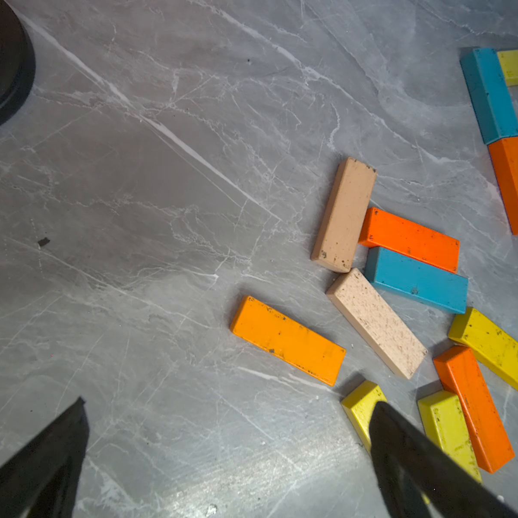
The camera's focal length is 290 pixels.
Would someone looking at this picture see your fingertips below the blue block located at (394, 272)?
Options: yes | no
yes

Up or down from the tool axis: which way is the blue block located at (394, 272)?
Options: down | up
down

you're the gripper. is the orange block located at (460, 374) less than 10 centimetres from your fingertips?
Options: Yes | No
No

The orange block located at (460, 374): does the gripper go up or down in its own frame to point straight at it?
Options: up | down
down

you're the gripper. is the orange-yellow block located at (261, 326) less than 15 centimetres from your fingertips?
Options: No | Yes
Yes

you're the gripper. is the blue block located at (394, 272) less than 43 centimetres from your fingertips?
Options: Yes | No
Yes

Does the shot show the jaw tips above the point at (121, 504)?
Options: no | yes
yes

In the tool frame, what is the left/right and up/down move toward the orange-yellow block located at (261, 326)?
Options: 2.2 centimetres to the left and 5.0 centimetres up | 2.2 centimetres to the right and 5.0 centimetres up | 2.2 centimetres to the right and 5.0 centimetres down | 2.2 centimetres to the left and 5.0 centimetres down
2.2 centimetres to the right and 5.0 centimetres down

